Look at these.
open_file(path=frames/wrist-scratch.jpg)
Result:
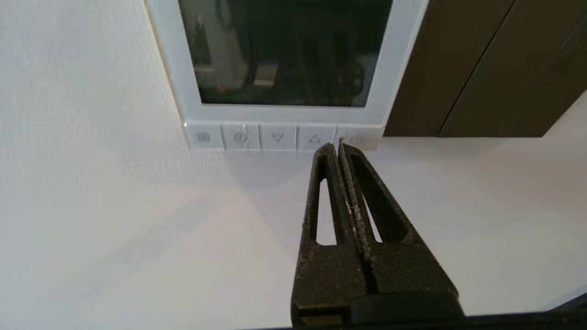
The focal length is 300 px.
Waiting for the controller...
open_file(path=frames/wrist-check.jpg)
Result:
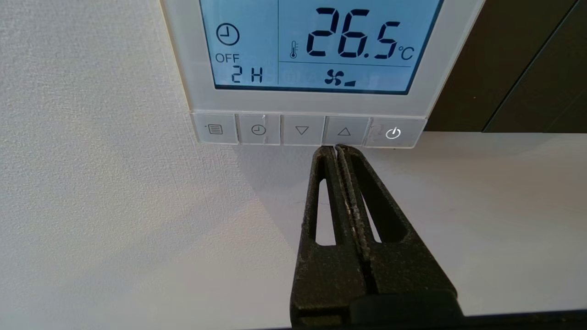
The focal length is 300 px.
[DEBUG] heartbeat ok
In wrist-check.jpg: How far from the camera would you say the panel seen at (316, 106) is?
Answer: The camera is 4.0 inches from the panel seen at (316, 106).
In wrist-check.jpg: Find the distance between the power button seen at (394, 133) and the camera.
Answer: The camera is 4.4 inches from the power button seen at (394, 133).
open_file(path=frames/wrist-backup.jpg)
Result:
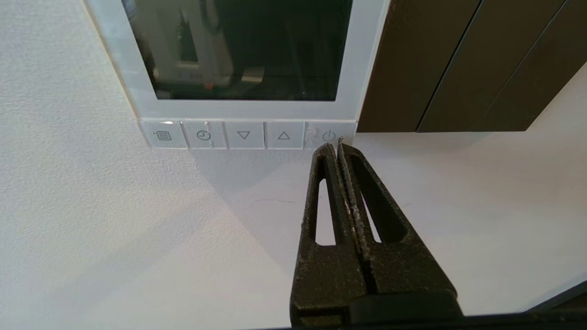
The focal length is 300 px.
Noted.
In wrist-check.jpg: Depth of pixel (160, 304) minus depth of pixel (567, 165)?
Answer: Around 4.5 inches deeper.
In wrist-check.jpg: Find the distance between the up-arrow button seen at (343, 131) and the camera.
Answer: It's roughly 4.4 inches from the lens.
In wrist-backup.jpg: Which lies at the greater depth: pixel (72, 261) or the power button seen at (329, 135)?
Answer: It's pixel (72, 261).
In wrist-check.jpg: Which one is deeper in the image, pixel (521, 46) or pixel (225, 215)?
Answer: My answer is pixel (225, 215).
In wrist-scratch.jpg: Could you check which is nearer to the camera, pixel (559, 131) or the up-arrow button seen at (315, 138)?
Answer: Looks like the up-arrow button seen at (315, 138).
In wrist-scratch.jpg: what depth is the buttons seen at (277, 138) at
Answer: 5.0 inches.
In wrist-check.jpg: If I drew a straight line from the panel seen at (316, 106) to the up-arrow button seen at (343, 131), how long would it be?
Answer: About 0.6 inches, straight-line.
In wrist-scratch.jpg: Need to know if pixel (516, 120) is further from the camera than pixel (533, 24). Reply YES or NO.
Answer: YES
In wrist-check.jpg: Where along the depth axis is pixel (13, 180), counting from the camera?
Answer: It's roughly 5.9 inches from the lens.
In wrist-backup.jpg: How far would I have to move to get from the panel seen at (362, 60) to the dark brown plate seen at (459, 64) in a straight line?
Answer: The distance is about 1.6 inches.
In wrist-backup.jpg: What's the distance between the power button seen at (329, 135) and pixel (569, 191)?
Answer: The distance is about 7.2 inches.
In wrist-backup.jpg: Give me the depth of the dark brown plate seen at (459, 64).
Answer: About 4.2 inches.
